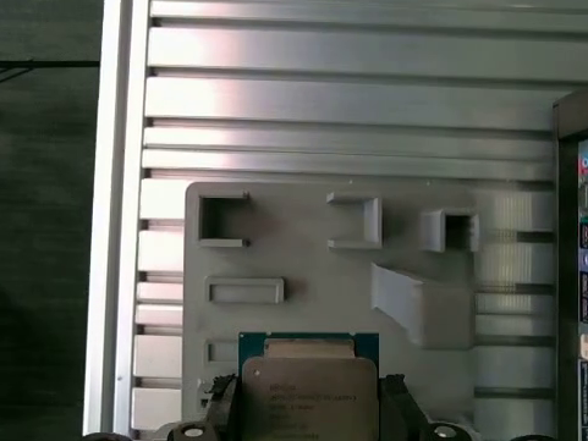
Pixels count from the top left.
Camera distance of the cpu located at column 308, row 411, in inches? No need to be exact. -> 6 in.
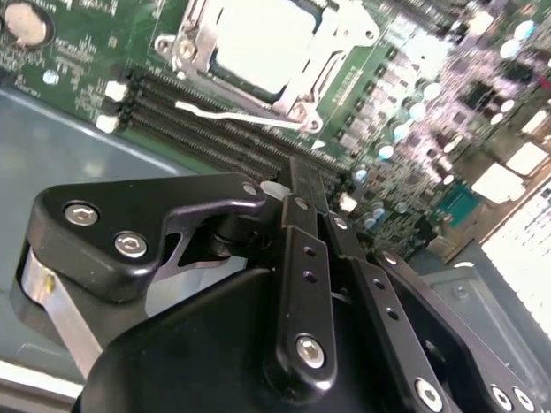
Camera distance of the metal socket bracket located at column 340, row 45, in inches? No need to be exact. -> 7 in.
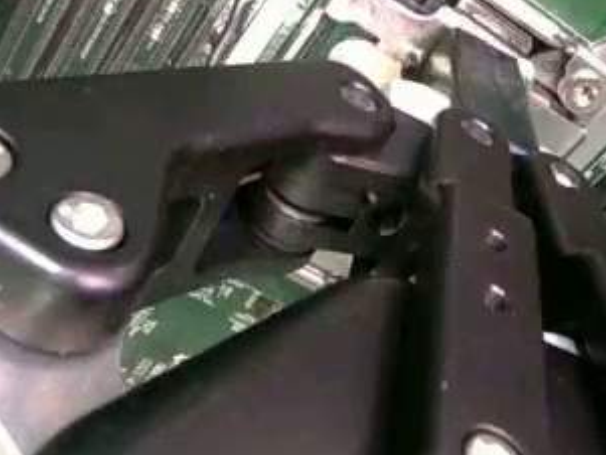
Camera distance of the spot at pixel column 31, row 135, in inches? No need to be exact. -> 3 in.
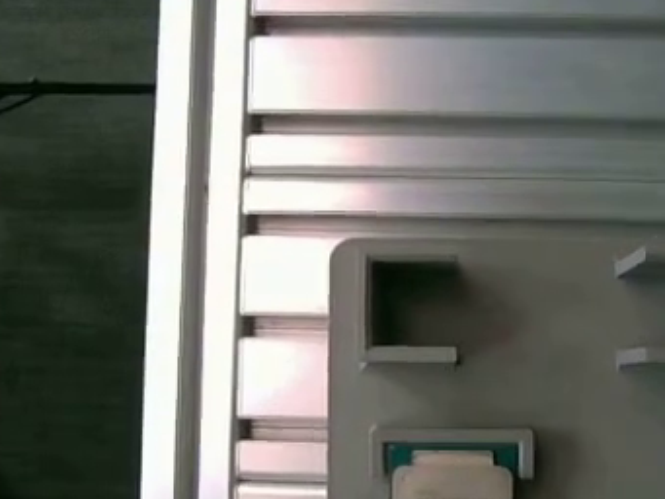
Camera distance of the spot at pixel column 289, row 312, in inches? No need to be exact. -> 12 in.
